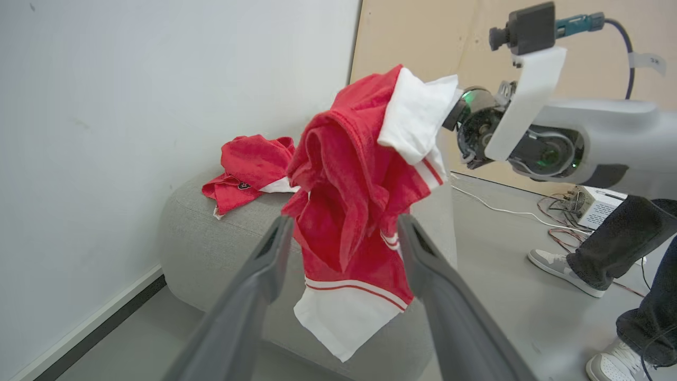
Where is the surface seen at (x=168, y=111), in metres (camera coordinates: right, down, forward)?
(-0.369, -0.198, 0.551)

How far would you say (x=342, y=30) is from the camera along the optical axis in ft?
4.378

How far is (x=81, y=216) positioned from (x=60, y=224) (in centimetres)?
3.3

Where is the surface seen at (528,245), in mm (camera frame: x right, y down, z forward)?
(820, 188, 1092)

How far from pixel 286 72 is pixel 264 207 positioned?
69.5 centimetres

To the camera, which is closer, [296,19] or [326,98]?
[296,19]

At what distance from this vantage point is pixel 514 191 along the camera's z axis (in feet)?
5.169

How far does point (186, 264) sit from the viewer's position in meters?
0.469

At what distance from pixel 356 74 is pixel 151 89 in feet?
4.482

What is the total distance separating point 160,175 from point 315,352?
0.507 m

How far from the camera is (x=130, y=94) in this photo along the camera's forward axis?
0.465m

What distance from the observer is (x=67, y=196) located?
41.5 cm

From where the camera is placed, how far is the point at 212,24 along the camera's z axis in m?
0.583

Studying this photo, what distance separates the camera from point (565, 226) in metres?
1.280

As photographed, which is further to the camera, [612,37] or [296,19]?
[612,37]

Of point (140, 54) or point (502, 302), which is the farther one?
point (502, 302)

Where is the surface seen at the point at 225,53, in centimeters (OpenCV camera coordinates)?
(-28.9, -38.0, 64.6)

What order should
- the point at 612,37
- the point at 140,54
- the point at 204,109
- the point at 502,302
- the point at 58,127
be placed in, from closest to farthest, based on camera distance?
the point at 58,127 < the point at 140,54 < the point at 204,109 < the point at 502,302 < the point at 612,37

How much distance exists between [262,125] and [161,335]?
674 millimetres

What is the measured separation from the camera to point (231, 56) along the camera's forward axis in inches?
26.50

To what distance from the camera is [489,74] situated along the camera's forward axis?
144.8 centimetres

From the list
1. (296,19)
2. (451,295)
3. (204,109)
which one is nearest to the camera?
(451,295)

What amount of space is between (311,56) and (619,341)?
1.388m
